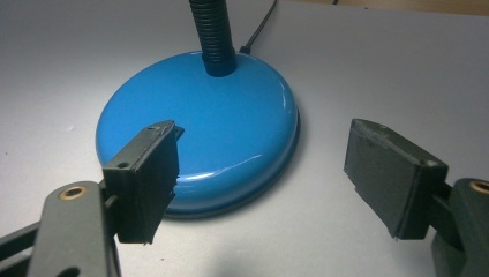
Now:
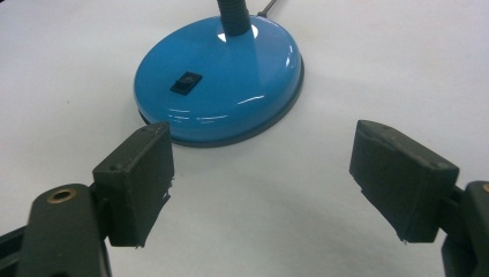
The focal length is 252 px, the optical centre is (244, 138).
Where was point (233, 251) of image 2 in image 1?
out of view
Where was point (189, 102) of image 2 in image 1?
hidden
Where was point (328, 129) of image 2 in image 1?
[335, 190]
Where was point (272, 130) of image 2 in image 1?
[271, 192]
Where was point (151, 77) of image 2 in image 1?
[119, 129]
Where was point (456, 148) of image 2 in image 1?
hidden
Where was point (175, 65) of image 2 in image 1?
[149, 112]
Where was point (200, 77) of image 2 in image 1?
[181, 130]
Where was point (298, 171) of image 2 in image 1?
[308, 247]
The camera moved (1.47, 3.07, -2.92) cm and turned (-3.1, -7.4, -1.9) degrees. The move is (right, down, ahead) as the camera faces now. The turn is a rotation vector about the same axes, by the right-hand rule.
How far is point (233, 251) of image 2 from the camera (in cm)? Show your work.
Match in image 1: out of view, so can't triangulate
Estimated depth ≈ 13.6 cm
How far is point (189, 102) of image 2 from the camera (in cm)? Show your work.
Match in image 1: hidden, so can't triangulate
Estimated depth ≈ 17.5 cm
